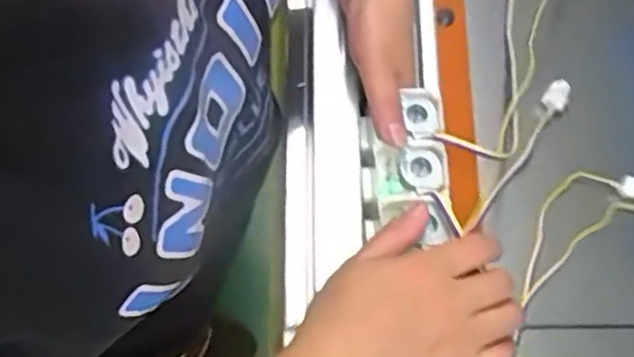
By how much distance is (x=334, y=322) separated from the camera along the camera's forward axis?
361 millimetres

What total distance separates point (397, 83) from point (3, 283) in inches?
10.06

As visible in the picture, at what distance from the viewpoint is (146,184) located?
0.961ft

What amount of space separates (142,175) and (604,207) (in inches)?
16.70

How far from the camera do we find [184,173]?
31.2 centimetres

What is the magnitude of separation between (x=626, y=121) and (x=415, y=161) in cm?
37.5

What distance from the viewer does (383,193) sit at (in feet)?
1.377

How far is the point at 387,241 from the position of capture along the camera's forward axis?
1.258ft

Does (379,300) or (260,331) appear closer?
(379,300)

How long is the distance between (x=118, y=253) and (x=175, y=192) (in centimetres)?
4.0

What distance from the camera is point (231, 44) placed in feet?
1.081

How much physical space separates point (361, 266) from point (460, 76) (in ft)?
0.491

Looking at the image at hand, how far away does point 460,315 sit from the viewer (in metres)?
0.364

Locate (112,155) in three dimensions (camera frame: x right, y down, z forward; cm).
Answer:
(-7.9, -0.9, 27.5)

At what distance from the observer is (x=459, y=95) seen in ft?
1.446

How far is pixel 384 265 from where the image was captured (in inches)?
14.61

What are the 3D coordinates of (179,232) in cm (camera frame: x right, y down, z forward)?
(-6.1, 2.4, 31.6)

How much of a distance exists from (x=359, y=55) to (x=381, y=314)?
156 mm

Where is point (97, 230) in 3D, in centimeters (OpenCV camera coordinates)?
(-8.4, 2.0, 27.0)

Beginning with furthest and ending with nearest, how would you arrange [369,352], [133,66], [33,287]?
[369,352], [133,66], [33,287]

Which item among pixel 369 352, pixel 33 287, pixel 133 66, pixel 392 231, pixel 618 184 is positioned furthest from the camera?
pixel 618 184

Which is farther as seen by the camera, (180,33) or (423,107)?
(423,107)

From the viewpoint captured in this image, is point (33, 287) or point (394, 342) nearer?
point (33, 287)
